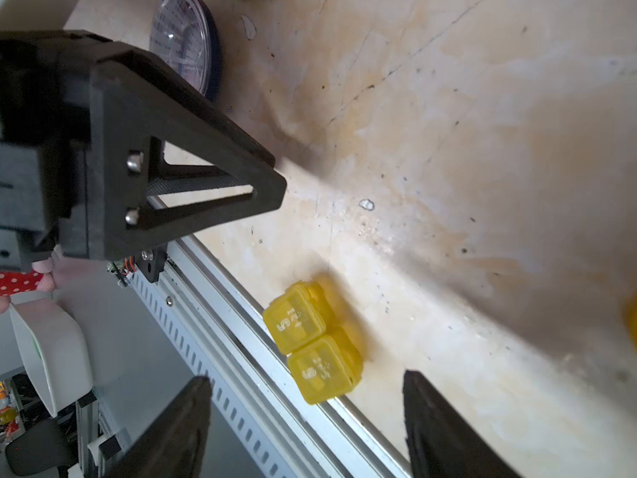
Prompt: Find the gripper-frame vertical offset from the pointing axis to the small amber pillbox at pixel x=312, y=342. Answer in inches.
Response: 1.2in down

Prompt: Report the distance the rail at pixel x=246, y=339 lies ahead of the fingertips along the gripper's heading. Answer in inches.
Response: 4.3in

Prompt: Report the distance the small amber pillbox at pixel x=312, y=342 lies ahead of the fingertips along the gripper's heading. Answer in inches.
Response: 2.1in

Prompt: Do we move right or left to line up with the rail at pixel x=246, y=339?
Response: Left

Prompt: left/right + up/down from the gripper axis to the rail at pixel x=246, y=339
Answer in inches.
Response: 1.8in left / 3.4in down

